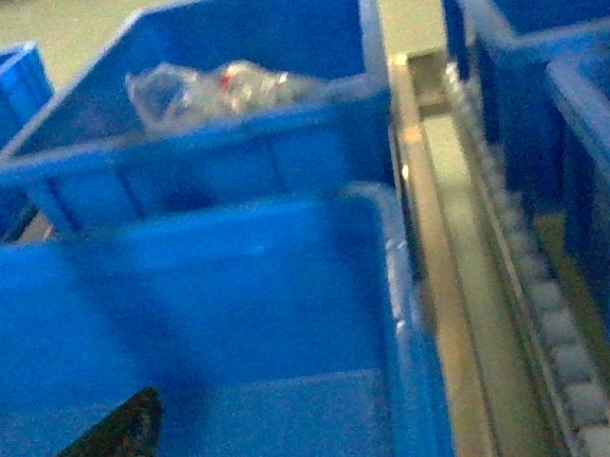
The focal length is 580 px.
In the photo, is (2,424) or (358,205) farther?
(2,424)

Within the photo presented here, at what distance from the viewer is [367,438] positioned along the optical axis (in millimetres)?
349

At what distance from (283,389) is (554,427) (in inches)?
7.32

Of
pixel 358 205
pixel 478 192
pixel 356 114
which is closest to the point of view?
pixel 358 205

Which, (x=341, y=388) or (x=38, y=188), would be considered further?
(x=38, y=188)

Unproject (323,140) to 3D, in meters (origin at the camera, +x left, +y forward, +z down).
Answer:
(-0.015, 0.463, -0.069)

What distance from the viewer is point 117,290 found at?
15.02 inches

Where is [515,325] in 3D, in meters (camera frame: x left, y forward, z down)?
(-0.172, 0.455, 0.079)

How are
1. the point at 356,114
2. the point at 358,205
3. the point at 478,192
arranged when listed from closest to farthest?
the point at 358,205, the point at 356,114, the point at 478,192

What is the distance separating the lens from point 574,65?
1.374 ft

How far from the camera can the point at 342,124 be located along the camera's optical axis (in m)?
0.450

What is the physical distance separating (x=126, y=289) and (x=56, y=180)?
0.170m

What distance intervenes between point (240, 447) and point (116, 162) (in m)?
0.243

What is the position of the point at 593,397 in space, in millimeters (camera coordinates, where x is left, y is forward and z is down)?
(-203, 384, 118)

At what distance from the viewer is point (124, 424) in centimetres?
8.5

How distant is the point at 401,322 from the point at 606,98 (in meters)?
0.259

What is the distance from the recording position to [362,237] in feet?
1.102

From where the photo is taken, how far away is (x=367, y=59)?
0.430 m

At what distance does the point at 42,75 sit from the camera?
0.895m

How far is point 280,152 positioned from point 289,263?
13.8cm

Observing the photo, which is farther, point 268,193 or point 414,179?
point 414,179

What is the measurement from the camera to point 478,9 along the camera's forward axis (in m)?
0.494

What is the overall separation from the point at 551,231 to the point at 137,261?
372 millimetres
